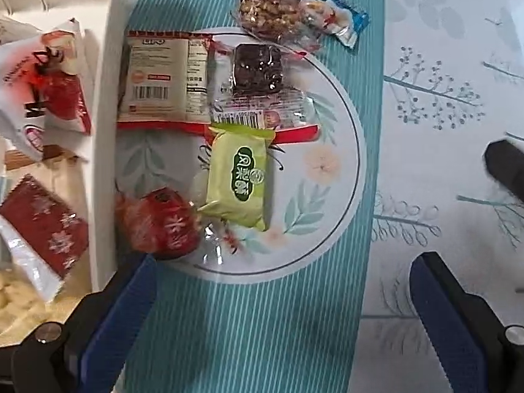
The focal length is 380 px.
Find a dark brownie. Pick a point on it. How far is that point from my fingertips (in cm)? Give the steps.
Where the fingertips would meet: pixel (279, 256), depth ≈ 13.1 cm
Dark brownie: pixel (257, 68), depth ≈ 28.6 cm
Ahead = object depth - fingertip depth = 28.6 - 13.1 = 15.5 cm
Right of the fingertips ≈ -1.8 cm
Down from the fingertips ≈ -10.4 cm
Total distance = √(ahead² + right² + down²) = √(15.5² + (-1.8)² + (-10.4)²) = 18.8 cm
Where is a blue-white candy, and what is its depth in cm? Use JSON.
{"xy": [331, 18], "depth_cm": 31.2}
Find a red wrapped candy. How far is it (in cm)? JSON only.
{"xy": [159, 221], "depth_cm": 22.5}
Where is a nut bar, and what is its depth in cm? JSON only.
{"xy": [273, 11], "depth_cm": 29.0}
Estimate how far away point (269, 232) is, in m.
0.274
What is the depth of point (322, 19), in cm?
31.5
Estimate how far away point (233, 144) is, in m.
0.264
